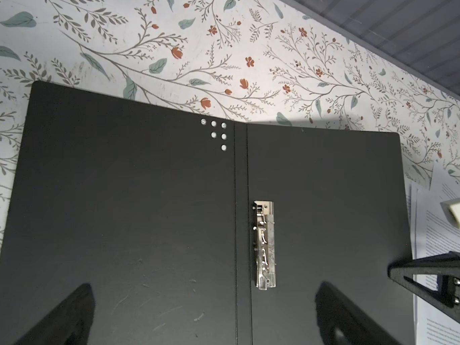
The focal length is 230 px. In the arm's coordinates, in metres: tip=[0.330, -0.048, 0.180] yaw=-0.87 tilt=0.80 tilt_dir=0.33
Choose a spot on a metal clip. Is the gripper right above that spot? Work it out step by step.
Metal clip: pixel (263, 207)
Where the gripper would land: (148, 257)
Error right in the image ≈ 0.144 m
Error up in the image ≈ 0.053 m
Image right, in the arm's axes = (cos(yaw), sin(yaw)) = (cos(-0.87), sin(-0.87)) = (0.645, -0.764)
Image up, in the arm's axes = (-sin(yaw), cos(yaw)) = (0.764, 0.645)
Move = error right · image right + error up · image up = 0.144 · (0.645, -0.764) + 0.053 · (0.764, 0.645) = (0.133, -0.076) m
Goal = tip + move = (0.330, -0.048) + (0.133, -0.076) = (0.463, -0.124) m
Distance to move = √(0.133² + (-0.076)²) = 0.153 m
Lined up (within 0.02 m)? 0.153 ≥ 0.02, so no
